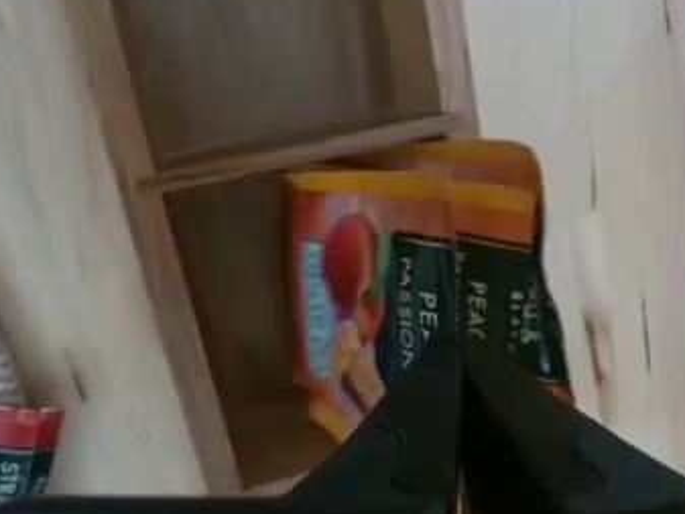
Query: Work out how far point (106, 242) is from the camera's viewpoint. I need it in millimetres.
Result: 187 mm.
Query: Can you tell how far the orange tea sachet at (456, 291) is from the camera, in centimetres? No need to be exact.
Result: 13 cm.
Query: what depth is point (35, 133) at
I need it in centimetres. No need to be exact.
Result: 18 cm.
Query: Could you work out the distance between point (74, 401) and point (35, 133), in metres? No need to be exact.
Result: 0.08 m.
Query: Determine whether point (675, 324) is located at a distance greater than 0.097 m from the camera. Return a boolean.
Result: True
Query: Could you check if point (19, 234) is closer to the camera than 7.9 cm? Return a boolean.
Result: False
